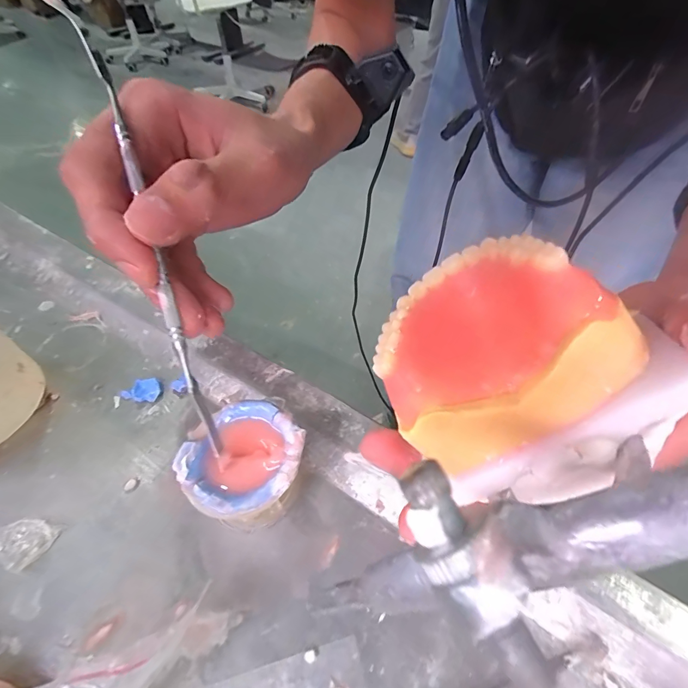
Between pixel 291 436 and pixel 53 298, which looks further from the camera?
pixel 53 298

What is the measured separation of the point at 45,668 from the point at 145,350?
13.9 centimetres

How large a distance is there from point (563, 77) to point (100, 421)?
45.1cm

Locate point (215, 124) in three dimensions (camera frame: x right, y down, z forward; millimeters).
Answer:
(-56, -96, 161)

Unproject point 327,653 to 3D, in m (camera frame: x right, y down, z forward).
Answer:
(-0.006, 0.110, 0.140)

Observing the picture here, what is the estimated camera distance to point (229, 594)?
0.500ft

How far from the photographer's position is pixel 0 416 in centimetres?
18.1

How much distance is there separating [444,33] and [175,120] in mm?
451

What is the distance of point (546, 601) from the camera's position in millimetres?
146

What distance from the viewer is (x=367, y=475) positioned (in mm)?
175

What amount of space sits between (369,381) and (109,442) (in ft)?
3.109

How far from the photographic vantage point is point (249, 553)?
0.160 m

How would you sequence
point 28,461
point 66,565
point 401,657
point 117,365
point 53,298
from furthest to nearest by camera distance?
point 53,298
point 117,365
point 28,461
point 66,565
point 401,657

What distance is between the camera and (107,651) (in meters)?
0.143

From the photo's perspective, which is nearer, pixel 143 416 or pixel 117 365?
pixel 143 416

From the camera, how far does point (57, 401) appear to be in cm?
20.6

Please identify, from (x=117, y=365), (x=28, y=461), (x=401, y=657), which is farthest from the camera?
(x=117, y=365)

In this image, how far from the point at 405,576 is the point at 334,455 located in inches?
2.21

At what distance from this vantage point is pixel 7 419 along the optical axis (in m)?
0.184

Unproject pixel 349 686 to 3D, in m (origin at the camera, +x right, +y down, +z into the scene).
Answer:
(0.002, 0.117, 0.135)

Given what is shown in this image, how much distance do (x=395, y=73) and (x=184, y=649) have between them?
0.328m

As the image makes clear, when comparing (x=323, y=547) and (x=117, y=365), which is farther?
(x=117, y=365)

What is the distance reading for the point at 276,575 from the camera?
15.6 centimetres
